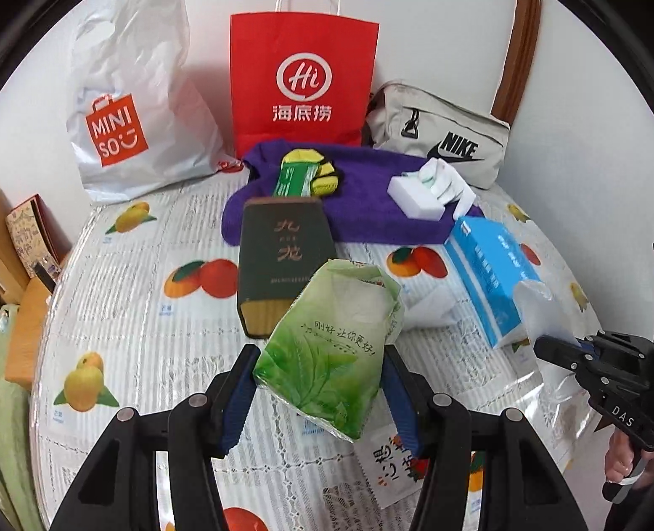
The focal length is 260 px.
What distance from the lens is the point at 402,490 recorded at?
135mm

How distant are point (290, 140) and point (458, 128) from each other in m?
0.335

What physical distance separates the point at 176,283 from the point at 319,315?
197 mm

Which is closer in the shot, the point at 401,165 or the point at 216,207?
the point at 216,207

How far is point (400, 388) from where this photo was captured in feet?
0.279

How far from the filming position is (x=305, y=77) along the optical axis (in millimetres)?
327

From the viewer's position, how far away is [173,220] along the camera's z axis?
0.981ft

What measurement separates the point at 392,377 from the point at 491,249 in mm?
236

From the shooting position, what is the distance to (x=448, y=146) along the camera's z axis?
1.429 feet

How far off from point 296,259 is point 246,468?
0.542 feet

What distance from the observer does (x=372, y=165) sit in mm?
442

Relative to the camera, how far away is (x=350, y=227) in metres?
0.291

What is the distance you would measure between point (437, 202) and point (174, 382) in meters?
0.387

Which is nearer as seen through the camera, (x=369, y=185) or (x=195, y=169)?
(x=195, y=169)

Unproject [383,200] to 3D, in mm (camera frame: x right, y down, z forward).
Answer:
(86, -99, 378)

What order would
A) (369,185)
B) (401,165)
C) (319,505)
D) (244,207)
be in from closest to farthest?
(319,505)
(244,207)
(369,185)
(401,165)

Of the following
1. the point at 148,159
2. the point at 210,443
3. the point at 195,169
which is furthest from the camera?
the point at 195,169

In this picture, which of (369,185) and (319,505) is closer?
(319,505)

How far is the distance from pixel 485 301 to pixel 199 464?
0.956 feet

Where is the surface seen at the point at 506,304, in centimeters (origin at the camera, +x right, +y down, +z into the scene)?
(18.2, 3.5, 21.4)

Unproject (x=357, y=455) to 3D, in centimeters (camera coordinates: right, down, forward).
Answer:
(2.4, 14.2, 15.5)

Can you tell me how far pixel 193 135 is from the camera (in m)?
0.305

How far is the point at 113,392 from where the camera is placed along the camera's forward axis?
149 mm
